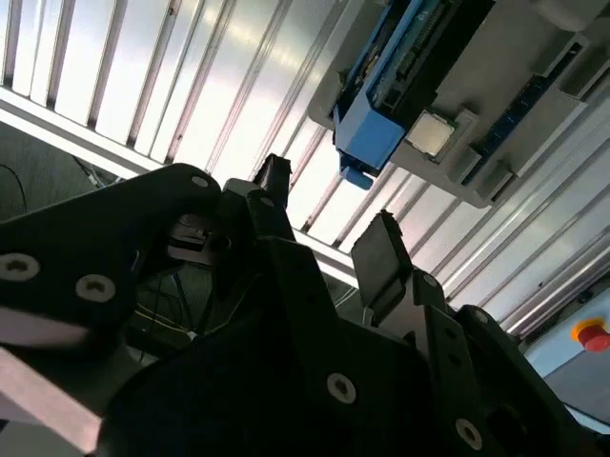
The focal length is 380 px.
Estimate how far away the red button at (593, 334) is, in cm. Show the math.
True span ≈ 3.0 cm
Endpoints: (593, 325), (593, 351)
Apparent span = 351 - 325 = 26 px
Depth = focal length · true span / apparent span = 380 · 3.0 / 26 = 43.8 cm
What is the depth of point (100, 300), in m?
0.06
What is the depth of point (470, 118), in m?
0.34
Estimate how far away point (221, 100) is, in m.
0.35
